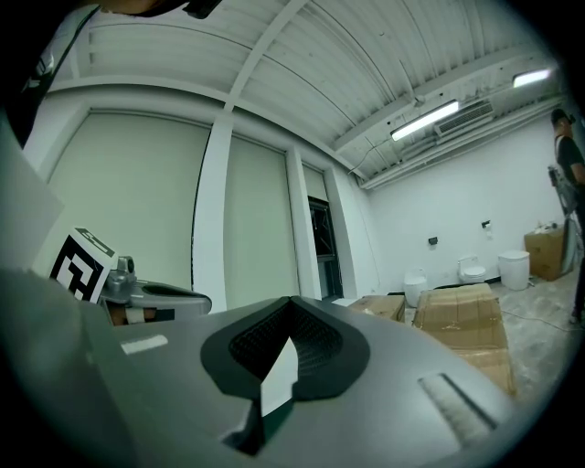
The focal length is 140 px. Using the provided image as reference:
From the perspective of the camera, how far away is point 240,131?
131.4cm

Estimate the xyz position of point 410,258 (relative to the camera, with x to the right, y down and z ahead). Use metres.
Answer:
(2.152, 0.485, 2.005)

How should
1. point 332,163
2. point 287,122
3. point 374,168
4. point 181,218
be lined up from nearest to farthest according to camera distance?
point 181,218
point 287,122
point 332,163
point 374,168

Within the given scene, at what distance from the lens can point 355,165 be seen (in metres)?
2.303

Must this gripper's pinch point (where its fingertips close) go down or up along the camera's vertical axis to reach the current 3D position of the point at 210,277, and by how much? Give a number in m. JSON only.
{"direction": "down", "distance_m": 0.241}

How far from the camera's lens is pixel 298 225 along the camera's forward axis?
1.443 m

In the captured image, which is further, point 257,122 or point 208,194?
point 257,122

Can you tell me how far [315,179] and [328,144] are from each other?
0.615m

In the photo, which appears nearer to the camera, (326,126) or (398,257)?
(326,126)

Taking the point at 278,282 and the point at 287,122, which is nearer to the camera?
the point at 278,282

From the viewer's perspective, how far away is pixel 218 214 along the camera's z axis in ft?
2.971

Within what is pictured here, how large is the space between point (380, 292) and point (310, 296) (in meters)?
1.659

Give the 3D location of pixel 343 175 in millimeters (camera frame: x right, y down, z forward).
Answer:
(918, -997, 2257)

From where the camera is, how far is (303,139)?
1.783 meters

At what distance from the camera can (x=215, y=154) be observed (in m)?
0.981

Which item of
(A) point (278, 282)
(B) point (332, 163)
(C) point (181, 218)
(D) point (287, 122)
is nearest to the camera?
(C) point (181, 218)

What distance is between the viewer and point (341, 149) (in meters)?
1.829

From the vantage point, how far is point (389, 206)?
7.797 feet

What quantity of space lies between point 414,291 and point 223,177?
8.985 ft

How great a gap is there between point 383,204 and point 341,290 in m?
1.938

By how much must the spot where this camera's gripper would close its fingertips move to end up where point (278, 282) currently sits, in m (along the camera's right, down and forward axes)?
(-0.114, 0.428, 1.128)

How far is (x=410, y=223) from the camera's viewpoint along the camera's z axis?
2055 millimetres

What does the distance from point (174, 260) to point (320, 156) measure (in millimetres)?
2163

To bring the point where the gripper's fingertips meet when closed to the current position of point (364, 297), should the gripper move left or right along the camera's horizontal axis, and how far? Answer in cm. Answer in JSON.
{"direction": "right", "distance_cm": 79.9}

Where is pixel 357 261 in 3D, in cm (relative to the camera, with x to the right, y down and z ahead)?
(93.3, 42.9, 180.2)

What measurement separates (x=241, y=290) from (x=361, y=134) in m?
2.319

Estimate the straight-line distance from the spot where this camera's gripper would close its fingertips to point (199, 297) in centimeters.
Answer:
11.0
